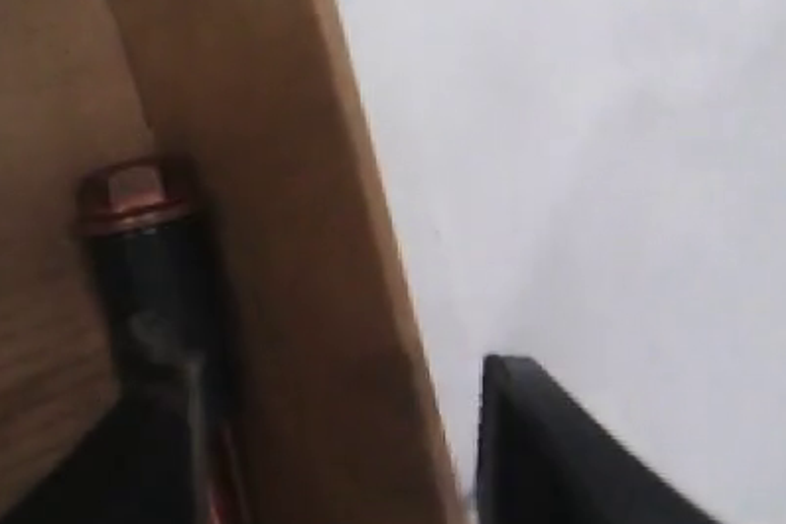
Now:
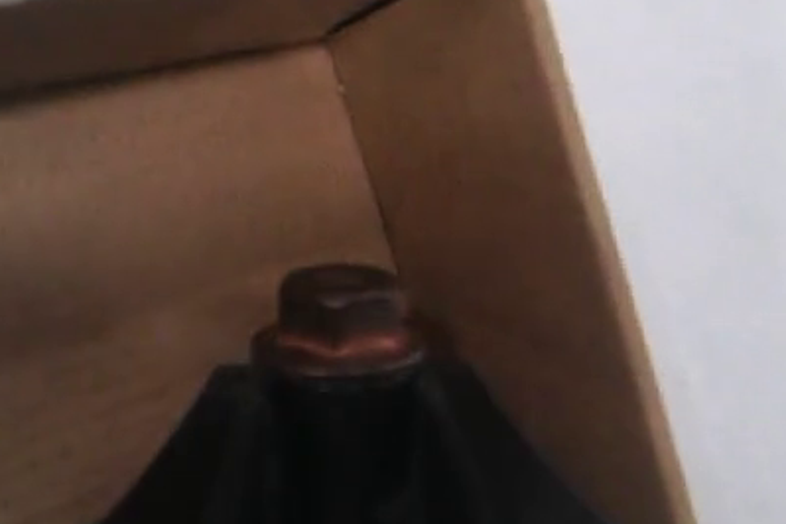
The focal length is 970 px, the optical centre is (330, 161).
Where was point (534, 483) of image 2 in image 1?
on the gripper
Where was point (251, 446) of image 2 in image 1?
on the gripper
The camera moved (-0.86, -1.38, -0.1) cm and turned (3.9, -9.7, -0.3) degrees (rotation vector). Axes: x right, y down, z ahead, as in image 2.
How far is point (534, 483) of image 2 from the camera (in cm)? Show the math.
Same point in image 1: it moves with the camera, so can't triangulate
Estimated depth: about 8.6 cm
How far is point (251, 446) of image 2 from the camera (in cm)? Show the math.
Same point in image 1: it moves with the camera, so can't triangulate
Estimated depth: about 9.4 cm
